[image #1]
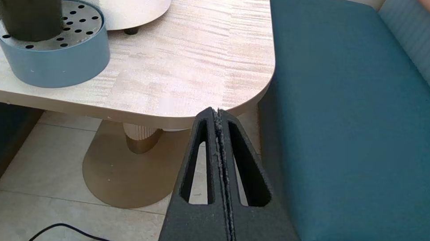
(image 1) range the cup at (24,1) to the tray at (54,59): 5.9cm
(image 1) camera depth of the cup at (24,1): 26.3cm
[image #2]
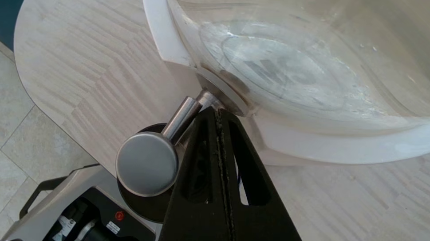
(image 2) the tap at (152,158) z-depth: 11.8cm
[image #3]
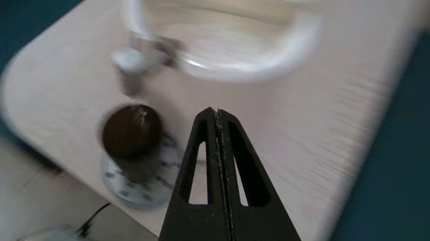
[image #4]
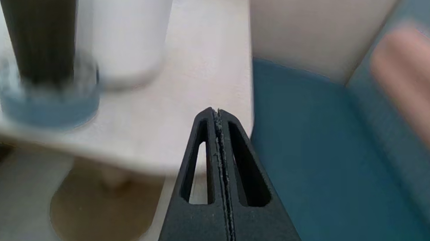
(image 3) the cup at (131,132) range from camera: 31.6cm
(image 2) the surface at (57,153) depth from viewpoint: 117.5cm
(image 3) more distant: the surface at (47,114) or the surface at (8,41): the surface at (8,41)
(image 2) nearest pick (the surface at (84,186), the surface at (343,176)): the surface at (343,176)
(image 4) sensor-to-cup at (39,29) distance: 27.8cm
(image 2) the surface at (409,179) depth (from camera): 36.0cm
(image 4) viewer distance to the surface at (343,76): 155.4cm
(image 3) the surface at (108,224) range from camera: 109.0cm
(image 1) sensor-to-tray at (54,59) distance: 28.9cm
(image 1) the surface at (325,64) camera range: 97.9cm
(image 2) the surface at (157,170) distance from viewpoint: 11.8cm
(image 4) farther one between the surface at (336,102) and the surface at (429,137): the surface at (336,102)
